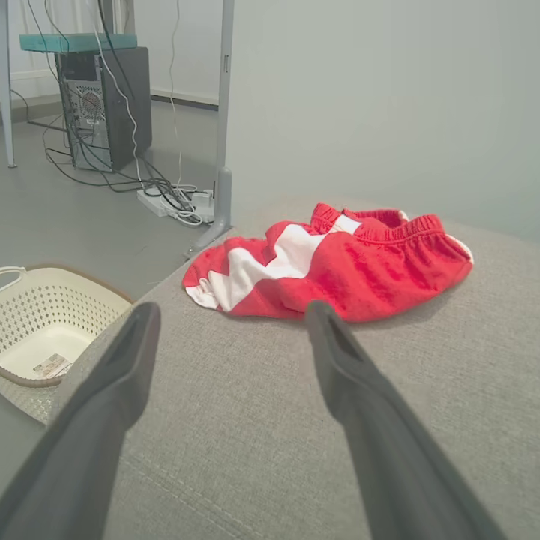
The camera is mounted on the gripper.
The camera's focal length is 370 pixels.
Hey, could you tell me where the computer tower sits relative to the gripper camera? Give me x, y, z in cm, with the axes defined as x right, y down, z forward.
(-58.0, -57.2, 152.3)

